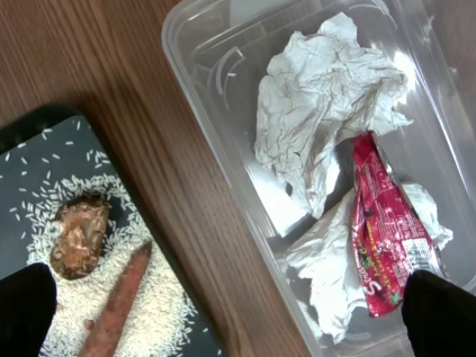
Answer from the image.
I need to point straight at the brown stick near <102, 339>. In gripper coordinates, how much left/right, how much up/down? 10.0 cm left and 18.4 cm down
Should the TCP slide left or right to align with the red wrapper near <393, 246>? right
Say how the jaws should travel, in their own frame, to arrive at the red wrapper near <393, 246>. 12.2 cm right, 10.9 cm down and 14.5 cm forward
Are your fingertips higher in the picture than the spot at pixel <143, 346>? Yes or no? yes
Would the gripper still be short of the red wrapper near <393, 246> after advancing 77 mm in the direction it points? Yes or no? yes
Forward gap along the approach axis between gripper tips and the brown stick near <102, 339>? 12.3 cm
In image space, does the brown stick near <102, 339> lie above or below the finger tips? below
